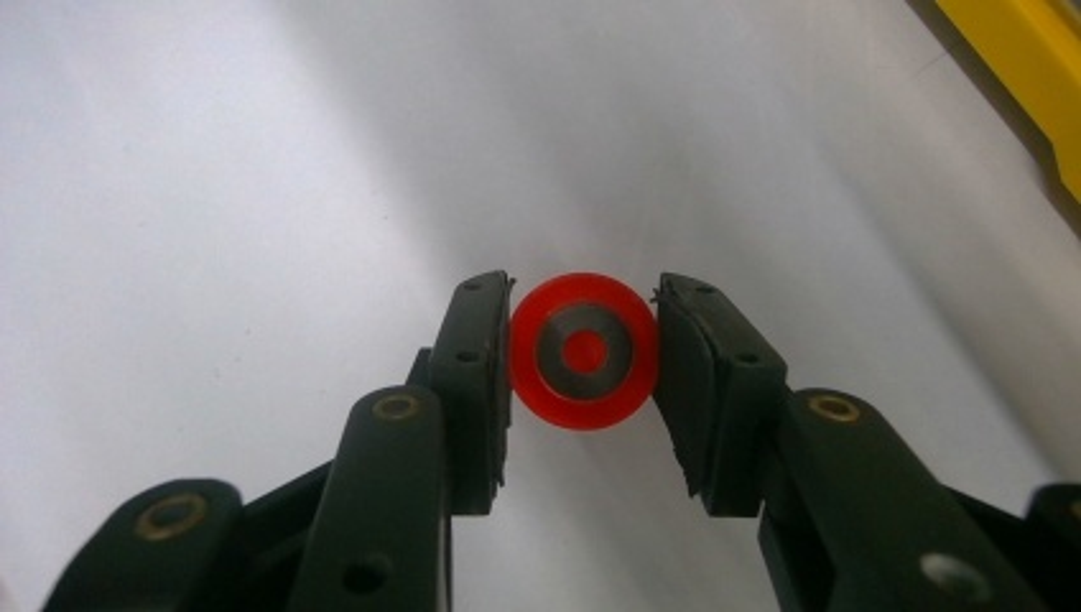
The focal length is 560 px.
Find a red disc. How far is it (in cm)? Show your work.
Position in the image: (587, 289)
Edge pixels: (583, 274), (583, 429)
Size in pixels = 429 − 274 = 155 px
Actual size ≈ 2.9 cm
Depth = focal length × actual size / size in pixels = 560 × 2.9 / 155 = 10.5 cm
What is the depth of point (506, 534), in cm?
14.0
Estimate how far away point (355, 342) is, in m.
0.145
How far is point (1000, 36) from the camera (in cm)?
13.6
